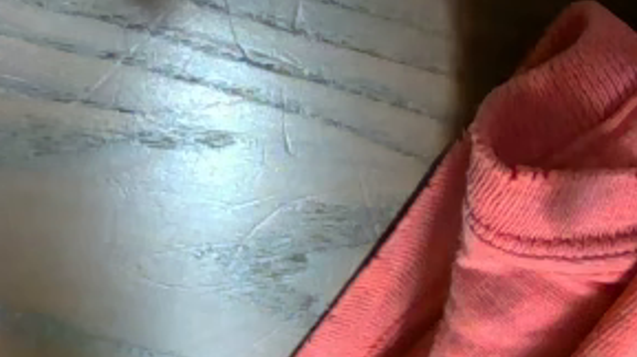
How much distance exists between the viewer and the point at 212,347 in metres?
0.18

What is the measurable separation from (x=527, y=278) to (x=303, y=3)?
0.06 meters

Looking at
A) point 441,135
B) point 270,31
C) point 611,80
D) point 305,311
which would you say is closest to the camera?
point 611,80

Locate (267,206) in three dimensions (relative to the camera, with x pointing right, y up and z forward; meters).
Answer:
(-0.010, -0.005, 0.148)

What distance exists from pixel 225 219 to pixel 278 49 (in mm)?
41

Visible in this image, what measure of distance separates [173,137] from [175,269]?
36 mm

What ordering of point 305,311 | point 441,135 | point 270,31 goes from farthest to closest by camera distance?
point 305,311 → point 441,135 → point 270,31

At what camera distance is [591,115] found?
0.10 meters

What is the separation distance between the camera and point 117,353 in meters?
0.17

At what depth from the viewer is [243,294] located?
6.48 inches

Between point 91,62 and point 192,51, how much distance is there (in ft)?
0.06

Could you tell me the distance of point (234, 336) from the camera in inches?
6.88

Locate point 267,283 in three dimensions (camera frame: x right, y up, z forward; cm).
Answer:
(-1.1, -2.3, 16.4)

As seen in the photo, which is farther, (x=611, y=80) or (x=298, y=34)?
(x=298, y=34)

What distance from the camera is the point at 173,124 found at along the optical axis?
13.1 centimetres

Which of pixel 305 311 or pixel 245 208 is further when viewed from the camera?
pixel 305 311

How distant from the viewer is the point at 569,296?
0.392ft

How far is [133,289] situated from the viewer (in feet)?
0.52

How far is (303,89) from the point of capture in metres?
0.13

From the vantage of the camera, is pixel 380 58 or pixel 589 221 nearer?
pixel 589 221

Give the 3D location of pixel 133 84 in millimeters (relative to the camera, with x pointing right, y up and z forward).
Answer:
(-32, 16, 124)

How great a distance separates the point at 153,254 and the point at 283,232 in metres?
0.03

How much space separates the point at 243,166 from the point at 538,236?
2.32 inches
